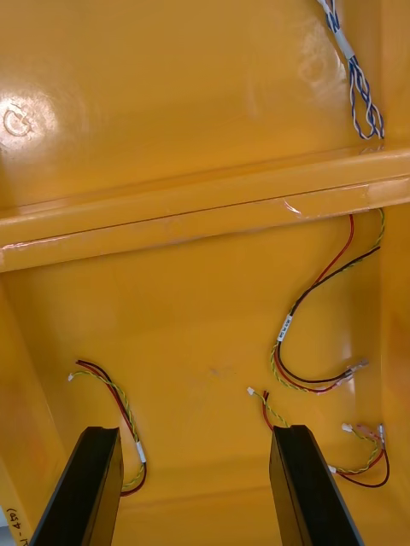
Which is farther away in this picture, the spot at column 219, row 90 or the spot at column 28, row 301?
The spot at column 28, row 301.

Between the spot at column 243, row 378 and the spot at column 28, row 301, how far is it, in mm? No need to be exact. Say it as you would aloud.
One hundred ninety-one millimetres.

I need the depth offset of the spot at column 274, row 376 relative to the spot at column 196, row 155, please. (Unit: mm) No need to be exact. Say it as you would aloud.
Fifty-three millimetres.

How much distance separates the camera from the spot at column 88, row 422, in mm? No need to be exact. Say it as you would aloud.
Three hundred seven millimetres.

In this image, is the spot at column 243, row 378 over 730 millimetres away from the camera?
No.

